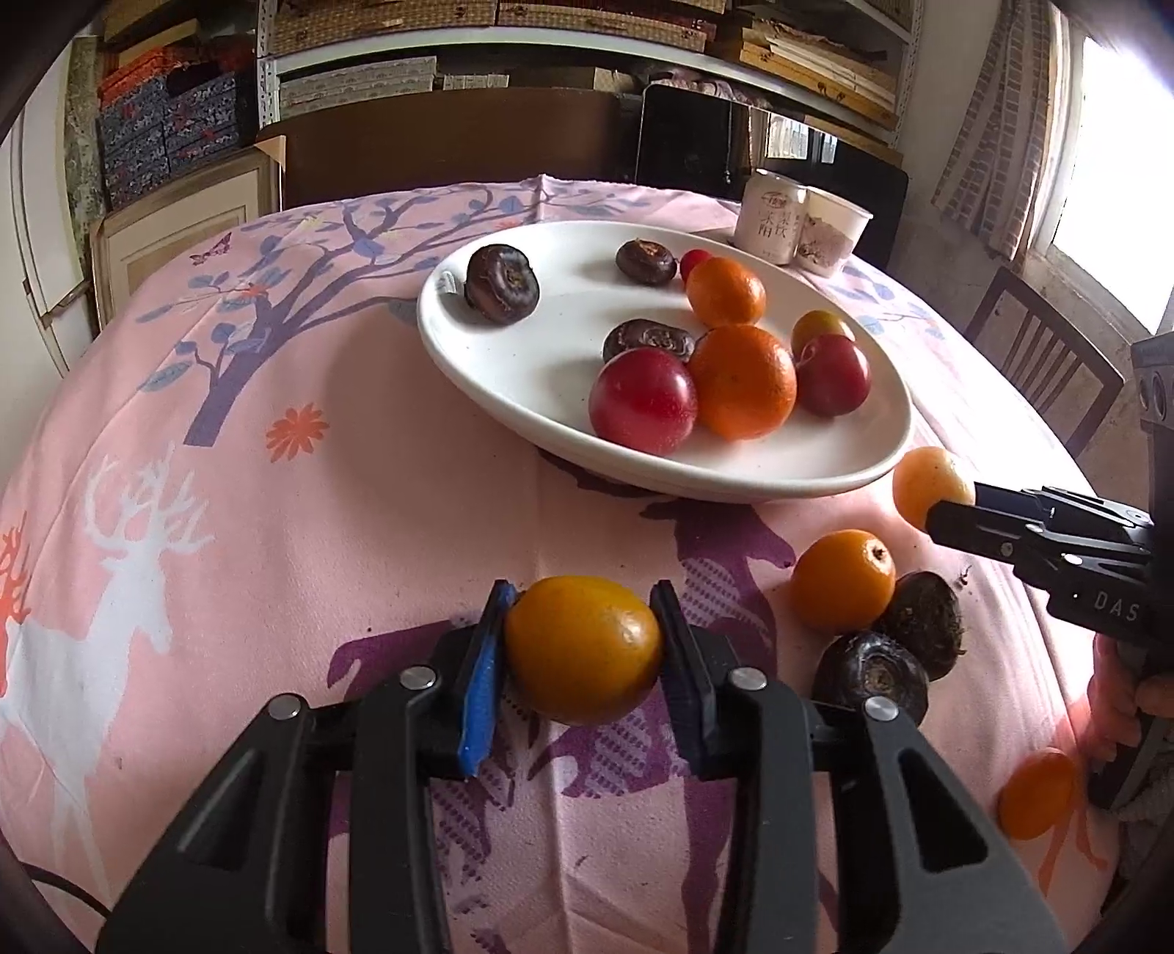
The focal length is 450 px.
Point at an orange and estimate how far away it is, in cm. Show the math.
Pixel: (580, 637)
Endpoints: (505, 650), (661, 650)
Apparent span = 661 − 505 = 156 px
Physical span ≈ 3.4 cm
Distance = focal length × physical span / apparent span = 450 × 3.4 / 156 = 9.8 cm
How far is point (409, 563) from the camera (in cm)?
13.8
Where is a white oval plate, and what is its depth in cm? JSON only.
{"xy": [532, 372], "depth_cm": 19.7}
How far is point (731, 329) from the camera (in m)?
0.158
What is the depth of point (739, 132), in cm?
184.5
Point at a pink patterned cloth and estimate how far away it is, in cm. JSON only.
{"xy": [254, 501], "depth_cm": 14.4}
